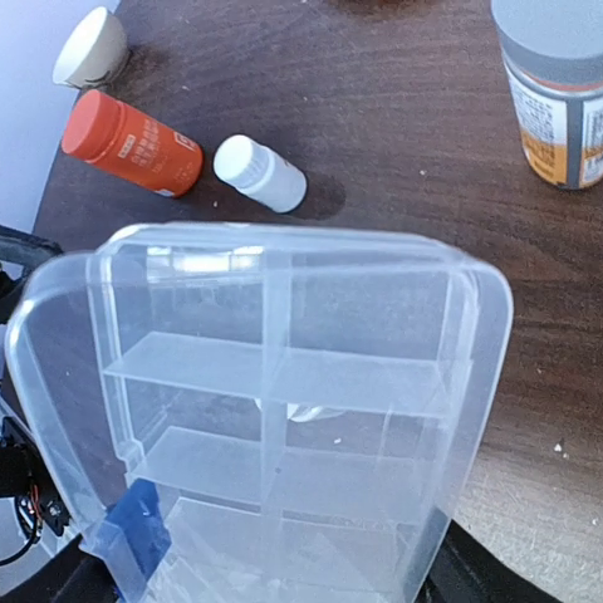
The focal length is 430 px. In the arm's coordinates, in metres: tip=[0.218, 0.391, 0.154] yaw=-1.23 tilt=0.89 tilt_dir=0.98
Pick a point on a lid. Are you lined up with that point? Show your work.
Lid: at (560, 40)
Spot straight below the gripper: (430, 456)
Error right in the image ≈ 0.095 m
Error up in the image ≈ 0.130 m
Image right, in the arm's axes = (cos(yaw), sin(yaw)) = (cos(-1.23), sin(-1.23)) = (0.334, -0.942)
Image up, in the arm's axes = (-sin(yaw), cos(yaw)) = (0.942, 0.334)
Move = error right * image right + error up * image up = 0.095 * (0.334, -0.942) + 0.130 * (0.942, 0.334) = (0.154, -0.046) m
New position = tip + move = (0.218, 0.391) + (0.154, -0.046) = (0.372, 0.345) m
Length of the move = sqrt(0.154^2 + (-0.046)^2) = 0.161 m
Lined up (within 0.02 m)? 0.161 >= 0.02, so no
